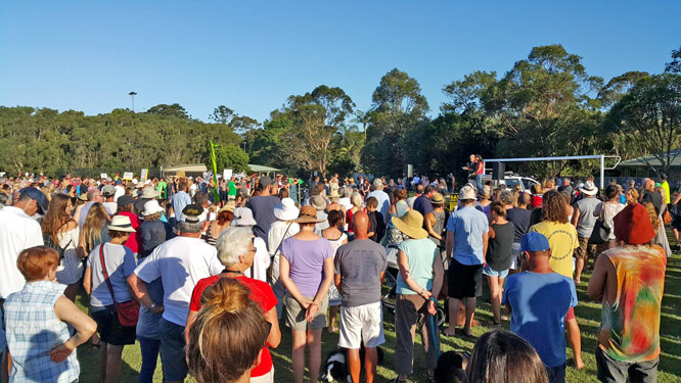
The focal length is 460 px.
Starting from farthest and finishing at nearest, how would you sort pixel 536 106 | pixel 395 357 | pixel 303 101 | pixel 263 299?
pixel 303 101, pixel 536 106, pixel 395 357, pixel 263 299

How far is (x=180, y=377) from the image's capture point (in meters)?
3.51

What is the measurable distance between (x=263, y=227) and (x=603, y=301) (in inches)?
199

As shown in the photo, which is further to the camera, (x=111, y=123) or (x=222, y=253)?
(x=111, y=123)

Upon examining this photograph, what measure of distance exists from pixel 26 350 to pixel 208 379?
1.82 meters

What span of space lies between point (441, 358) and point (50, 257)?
297cm

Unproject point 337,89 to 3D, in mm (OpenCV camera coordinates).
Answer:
(-348, -13922, 63219)

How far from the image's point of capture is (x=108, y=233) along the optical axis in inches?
159

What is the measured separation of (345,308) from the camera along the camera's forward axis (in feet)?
13.7

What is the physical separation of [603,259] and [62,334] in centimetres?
361

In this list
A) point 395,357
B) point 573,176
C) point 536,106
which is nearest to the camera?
point 395,357

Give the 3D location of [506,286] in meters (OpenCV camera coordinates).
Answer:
(1.19, 0.68, 3.34)

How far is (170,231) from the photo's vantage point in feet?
18.4

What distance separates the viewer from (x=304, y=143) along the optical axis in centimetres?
5753

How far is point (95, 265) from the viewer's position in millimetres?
3973

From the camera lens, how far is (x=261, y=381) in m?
2.71

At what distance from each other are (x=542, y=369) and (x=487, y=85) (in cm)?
4908

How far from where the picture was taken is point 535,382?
1.52m

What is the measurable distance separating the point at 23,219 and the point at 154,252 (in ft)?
5.83

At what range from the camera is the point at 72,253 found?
5211 mm

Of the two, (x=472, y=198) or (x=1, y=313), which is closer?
(x=1, y=313)

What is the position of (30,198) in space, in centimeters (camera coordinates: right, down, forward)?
(-357, 8, 534)

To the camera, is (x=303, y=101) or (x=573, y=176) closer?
(x=573, y=176)
